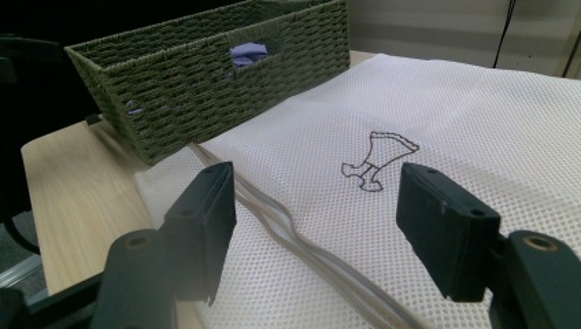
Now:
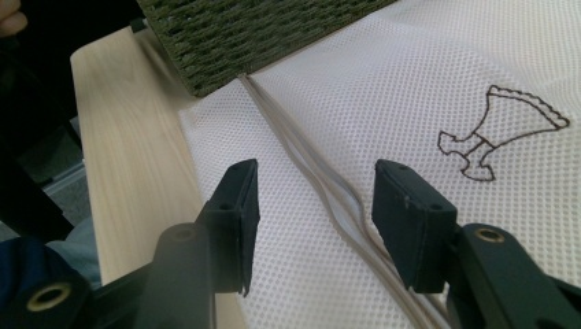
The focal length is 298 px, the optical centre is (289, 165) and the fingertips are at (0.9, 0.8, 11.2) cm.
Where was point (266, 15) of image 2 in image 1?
[209, 100]
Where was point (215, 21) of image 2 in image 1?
[168, 104]
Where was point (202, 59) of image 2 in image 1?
[156, 133]
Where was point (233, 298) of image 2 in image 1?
[194, 313]
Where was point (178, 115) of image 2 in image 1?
[135, 177]
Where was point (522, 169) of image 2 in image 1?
[398, 179]
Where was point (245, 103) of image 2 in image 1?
[194, 163]
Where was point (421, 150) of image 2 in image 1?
[330, 176]
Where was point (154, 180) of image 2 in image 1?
[110, 231]
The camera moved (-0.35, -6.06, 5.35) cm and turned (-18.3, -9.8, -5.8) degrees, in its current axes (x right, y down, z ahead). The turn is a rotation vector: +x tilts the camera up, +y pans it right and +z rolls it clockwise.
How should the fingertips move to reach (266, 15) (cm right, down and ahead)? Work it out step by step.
Same point in image 1: (209, 100)
Lens distortion: small
Corrected for the turn = (209, 100) rotated by (18.3, 9.8, 5.8) degrees = (268, -14)
Parallax in y = -14 - 15 = -29 px
Pixels from centre = -14 - 165 = -179 px
Depth = (focal length × move down - pixels from centre × move ahead) / parallax = (298 × (-6.06) - (-179) × 5.35) / (-29) = (-1805.88 - (-957.65)) / (-29) = -848.23 / (-29) = 29.2 cm
Right of the camera = (x - centre x) × depth / focal length = (266 - 289) × 29.2 / 298 = -2.3 cm
Down from the camera = (y - centre y) × depth / focal length = (15 - 165) × 29.2 / 298 = -14.7 cm
Offset = (right, down, depth) - fingertips = (-2.3, -14.7, 29.2) - (0.9, 0.8, 11.2) = (-3.2, -15.5, 18.0) cm
Between the fingers? no
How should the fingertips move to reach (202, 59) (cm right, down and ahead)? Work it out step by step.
Same point in image 1: (156, 133)
Lens distortion: small
Corrected for the turn = (156, 133) rotated by (18.3, 9.8, 5.8) degrees = (213, 23)
Parallax in y = 23 - 59 = -36 px
Pixels from centre = 23 - 165 = -142 px
Depth = (focal length × move down - pixels from centre × move ahead) / parallax = (298 × (-6.06) - (-142) × 5.35) / (-36) = (-1805.88 - (-759.7)) / (-36) = -1046.18 / (-36) = 29.1 cm
Right of the camera = (x - centre x) × depth / focal length = (202 - 289) × 29.1 / 298 = -8.5 cm
Down from the camera = (y - centre y) × depth / focal length = (59 - 165) × 29.1 / 298 = -10.4 cm
Offset = (right, down, depth) - fingertips = (-8.5, -10.4, 29.1) - (0.9, 0.8, 11.2) = (-9.4, -11.2, 17.9) cm
Between the fingers? no
